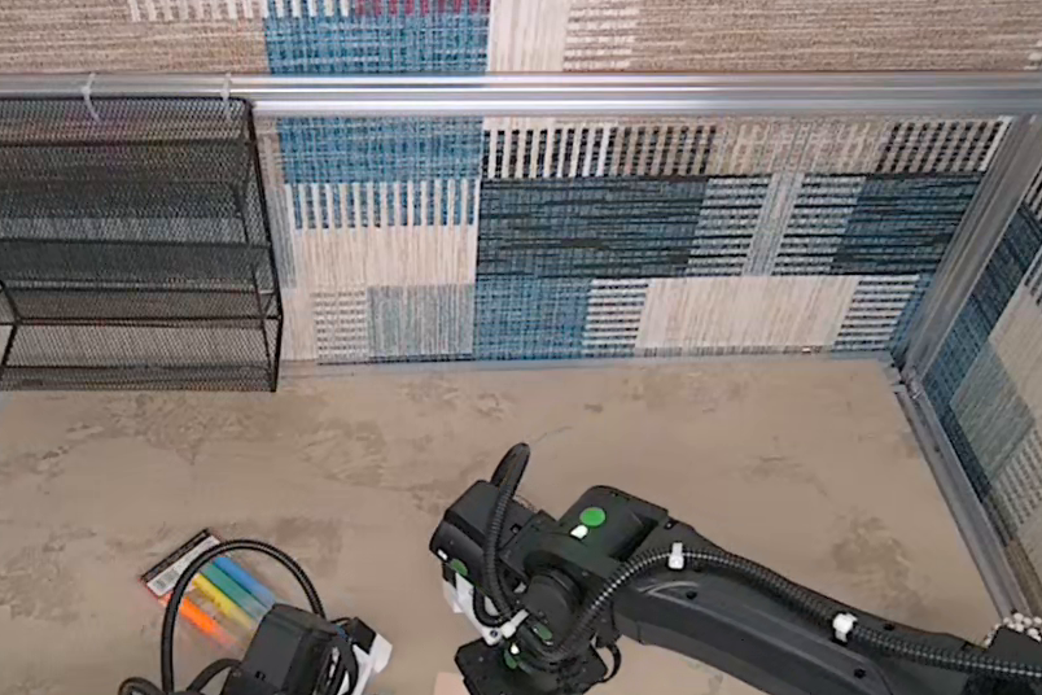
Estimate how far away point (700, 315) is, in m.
1.217
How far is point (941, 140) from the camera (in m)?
1.031
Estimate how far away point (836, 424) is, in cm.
118.6
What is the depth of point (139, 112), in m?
0.940
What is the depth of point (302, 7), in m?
0.907
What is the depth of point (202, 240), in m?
1.118
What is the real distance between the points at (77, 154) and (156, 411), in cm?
30.9
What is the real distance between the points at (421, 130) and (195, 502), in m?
0.477
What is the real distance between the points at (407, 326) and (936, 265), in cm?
62.6
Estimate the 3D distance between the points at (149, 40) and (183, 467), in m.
0.455
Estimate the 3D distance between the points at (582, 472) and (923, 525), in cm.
37.4
